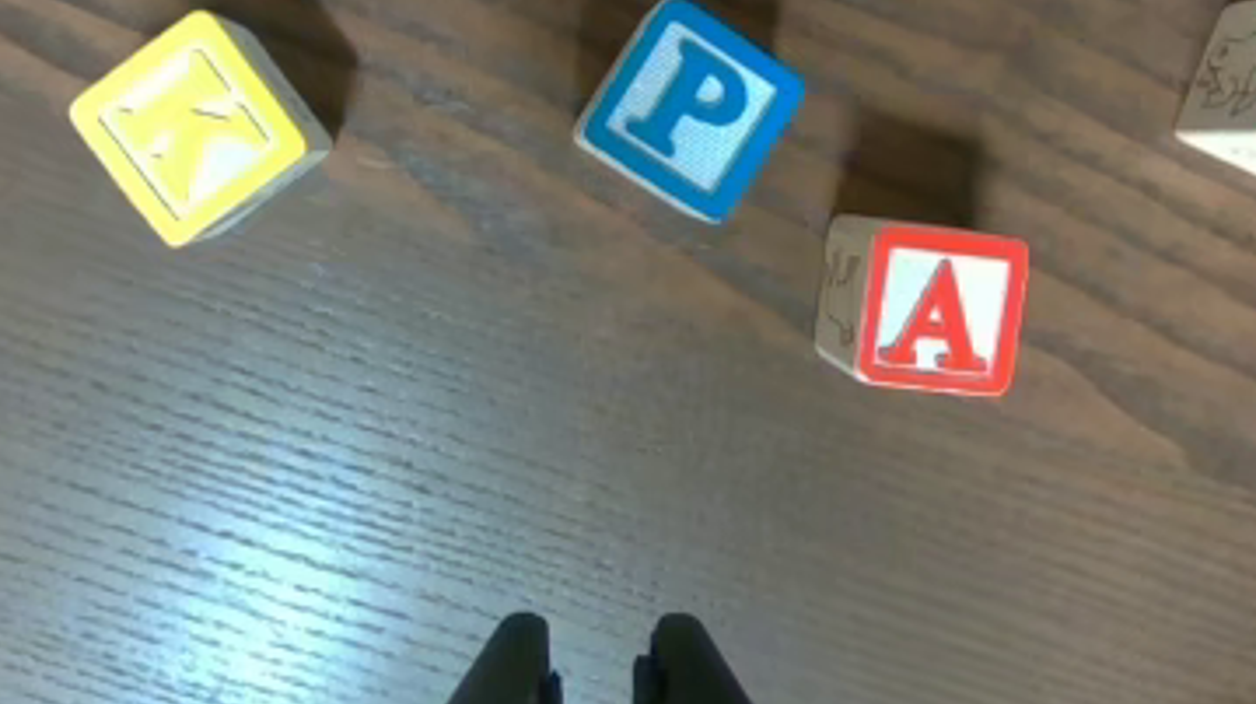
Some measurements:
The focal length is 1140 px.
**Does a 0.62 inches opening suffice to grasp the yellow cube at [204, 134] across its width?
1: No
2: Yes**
1

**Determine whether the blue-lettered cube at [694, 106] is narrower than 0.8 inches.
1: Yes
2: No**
2

